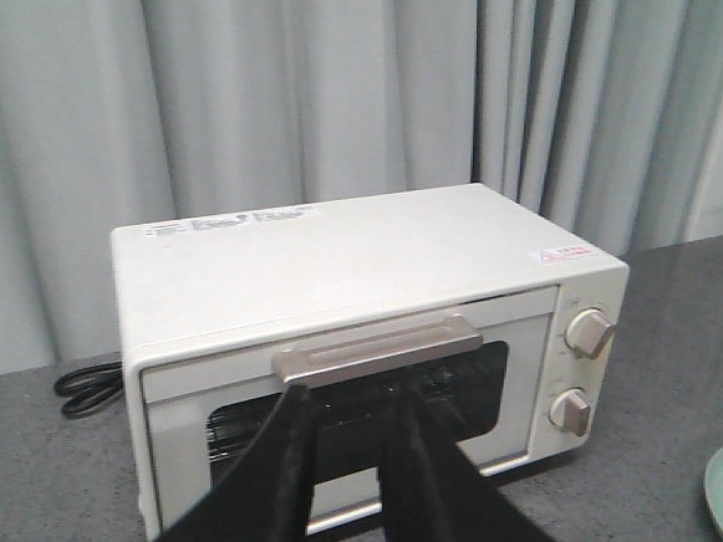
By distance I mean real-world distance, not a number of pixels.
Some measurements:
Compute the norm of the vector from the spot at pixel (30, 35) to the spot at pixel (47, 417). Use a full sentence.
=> The real-world distance between the spot at pixel (30, 35) and the spot at pixel (47, 417) is approximately 35 centimeters.
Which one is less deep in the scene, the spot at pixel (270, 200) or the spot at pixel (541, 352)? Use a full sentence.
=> Looking at the spot at pixel (270, 200) and the spot at pixel (541, 352), what sits nearer the lens is the spot at pixel (541, 352).
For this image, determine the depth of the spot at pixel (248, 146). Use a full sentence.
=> From the look of it, the spot at pixel (248, 146) is 64 centimeters from the camera.
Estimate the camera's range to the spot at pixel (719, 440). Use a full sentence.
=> From the look of it, the spot at pixel (719, 440) is 59 centimeters from the camera.
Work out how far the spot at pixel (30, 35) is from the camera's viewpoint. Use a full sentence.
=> Measured from the camera, the spot at pixel (30, 35) is 55 centimeters away.
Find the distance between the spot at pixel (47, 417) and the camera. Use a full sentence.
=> The estimated depth of the spot at pixel (47, 417) from the camera is 59 centimeters.
